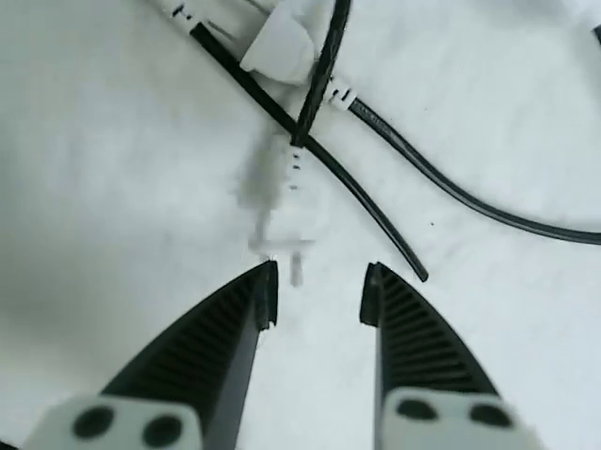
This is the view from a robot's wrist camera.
The estimated depth of the loose white two-prong plug at [286, 209] from the camera is one hundred sixty-six millimetres.
The estimated depth of the spot at pixel [90, 142] from the camera is one hundred fifty-five millimetres.
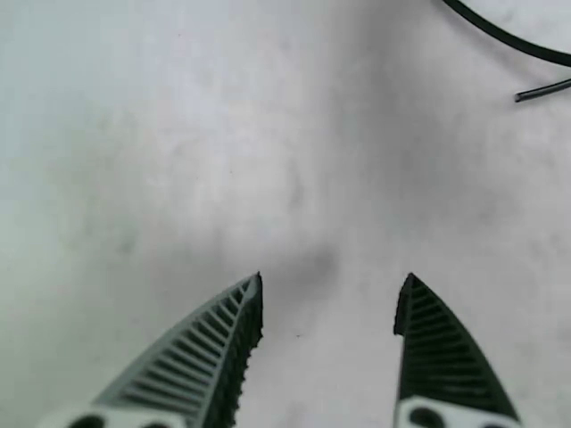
The estimated depth of the spot at pixel [32, 333] from the camera is one hundred seventy-three millimetres.
The estimated depth of the spot at pixel [514, 139] from the camera is one hundred fifty-five millimetres.
